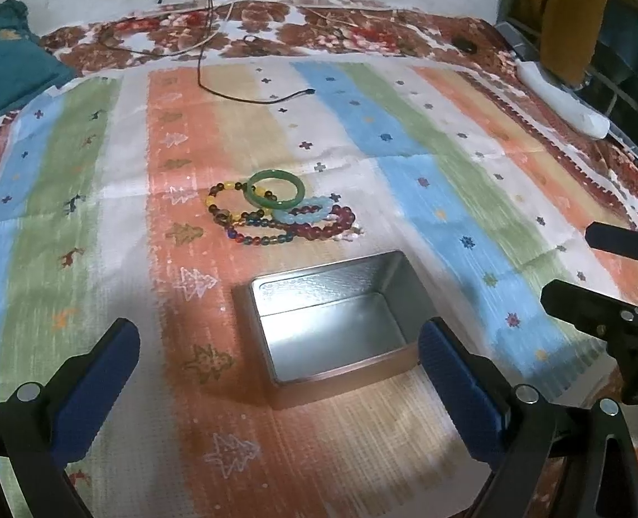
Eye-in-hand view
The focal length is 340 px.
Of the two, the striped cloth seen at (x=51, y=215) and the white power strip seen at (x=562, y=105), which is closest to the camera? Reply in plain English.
Between the striped cloth seen at (x=51, y=215) and the white power strip seen at (x=562, y=105), the lens is nearest to the striped cloth.

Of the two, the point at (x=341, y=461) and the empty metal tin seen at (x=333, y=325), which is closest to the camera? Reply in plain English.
Between the point at (x=341, y=461) and the empty metal tin seen at (x=333, y=325), the lens is nearest to the point at (x=341, y=461).

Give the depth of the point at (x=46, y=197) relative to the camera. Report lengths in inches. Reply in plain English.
In this image, the depth of the point at (x=46, y=197) is roughly 13.6 in.

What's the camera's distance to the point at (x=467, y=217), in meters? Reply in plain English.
Along the camera's viewing axis, the point at (x=467, y=217) is 0.452 m out.

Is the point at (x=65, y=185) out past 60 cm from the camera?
No

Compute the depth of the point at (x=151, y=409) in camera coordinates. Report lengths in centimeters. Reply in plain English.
Along the camera's viewing axis, the point at (x=151, y=409) is 23.4 cm out.

